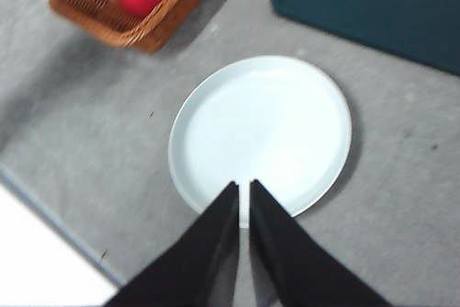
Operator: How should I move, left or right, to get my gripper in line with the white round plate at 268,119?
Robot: Right.
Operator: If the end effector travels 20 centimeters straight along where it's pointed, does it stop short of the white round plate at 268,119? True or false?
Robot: True.
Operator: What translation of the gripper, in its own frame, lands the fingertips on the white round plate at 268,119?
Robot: Right: 2.7 centimeters, down: 10.6 centimeters and forward: 28.4 centimeters.
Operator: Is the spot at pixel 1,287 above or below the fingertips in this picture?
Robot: Below.
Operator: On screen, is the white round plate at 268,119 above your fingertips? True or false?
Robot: True.
